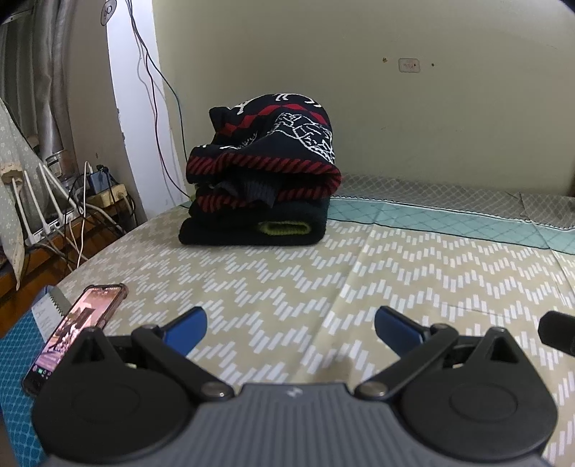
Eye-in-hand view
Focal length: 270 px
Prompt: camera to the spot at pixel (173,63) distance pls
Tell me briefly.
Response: 48.4 cm.

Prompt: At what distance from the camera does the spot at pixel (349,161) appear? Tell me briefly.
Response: 44.1 cm or so.

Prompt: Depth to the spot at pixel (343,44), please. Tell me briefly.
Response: 33.8 cm or so.

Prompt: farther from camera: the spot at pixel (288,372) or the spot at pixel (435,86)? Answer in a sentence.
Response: It would be the spot at pixel (435,86).

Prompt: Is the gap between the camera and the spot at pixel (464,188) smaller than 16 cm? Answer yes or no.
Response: no

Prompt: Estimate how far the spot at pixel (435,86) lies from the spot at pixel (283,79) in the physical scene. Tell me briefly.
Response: ~26.0 cm

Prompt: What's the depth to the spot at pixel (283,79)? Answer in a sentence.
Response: Its depth is about 41.3 cm.

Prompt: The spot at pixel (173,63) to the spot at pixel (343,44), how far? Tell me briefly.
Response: ~40.9 cm

